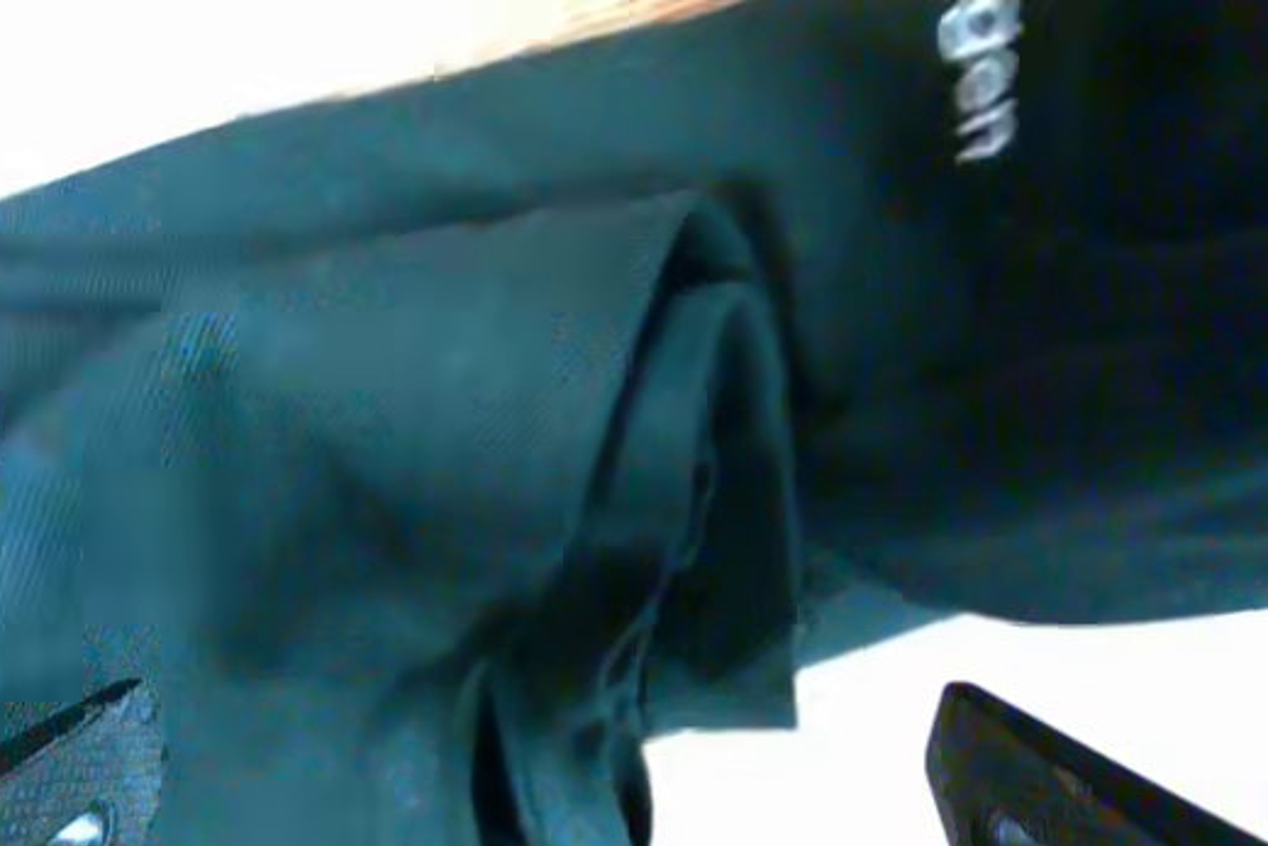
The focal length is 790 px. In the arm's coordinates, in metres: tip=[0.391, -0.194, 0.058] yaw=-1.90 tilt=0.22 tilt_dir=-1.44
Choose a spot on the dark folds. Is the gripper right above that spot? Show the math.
Dark folds: at (501, 464)
Where the gripper would land: (504, 569)
Gap right in the picture ≈ 0.000 m
Gap up in the picture ≈ 0.019 m
Picture right, in the arm's axes = (cos(yaw), sin(yaw)) = (cos(-1.90), sin(-1.90)) = (-0.323, -0.946)
Picture up, in the arm's axes = (-sin(yaw), cos(yaw)) = (0.946, -0.323)
Move = gap right × picture right + gap up × picture up = 0.000 × (-0.323, -0.946) + 0.019 × (0.946, -0.323) = (0.018, -0.006) m
Target = tip + move = (0.391, -0.194) + (0.018, -0.006) = (0.409, -0.200) m
Length of the move = √(0.018² + (-0.006)²) = 0.019 m
Lined up (within 0.02 m)? 0.019 < 0.02, so yes
